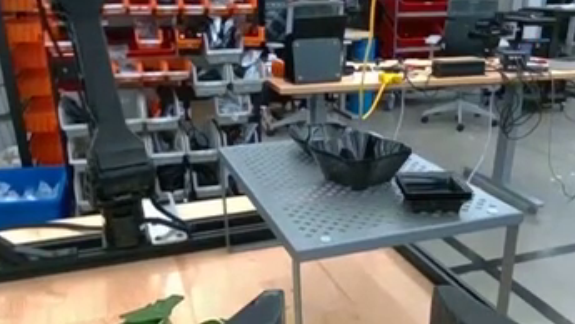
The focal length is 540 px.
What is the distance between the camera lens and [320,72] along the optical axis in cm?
237.5

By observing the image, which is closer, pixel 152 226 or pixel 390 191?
pixel 390 191

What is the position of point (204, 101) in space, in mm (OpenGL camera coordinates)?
(-352, 253, -2330)

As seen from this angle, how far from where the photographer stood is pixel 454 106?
4.652m

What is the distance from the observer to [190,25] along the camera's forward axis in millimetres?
2252

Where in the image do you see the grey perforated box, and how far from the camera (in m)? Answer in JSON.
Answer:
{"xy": [367, 199], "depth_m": 0.543}

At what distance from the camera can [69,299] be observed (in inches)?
25.53

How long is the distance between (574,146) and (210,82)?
3.018 meters

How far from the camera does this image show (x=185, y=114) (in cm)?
231.9

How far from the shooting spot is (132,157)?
711 millimetres

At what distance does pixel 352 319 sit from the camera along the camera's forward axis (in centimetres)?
60.0

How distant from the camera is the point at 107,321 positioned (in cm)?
60.5

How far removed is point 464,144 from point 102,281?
3.486 metres

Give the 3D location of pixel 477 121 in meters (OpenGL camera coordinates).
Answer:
(1.585, 0.335, -4.500)

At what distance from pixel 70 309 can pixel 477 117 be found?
4387 mm

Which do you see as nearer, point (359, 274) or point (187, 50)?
point (359, 274)

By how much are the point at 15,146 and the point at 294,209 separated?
248.5 cm

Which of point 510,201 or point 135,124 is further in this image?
point 510,201
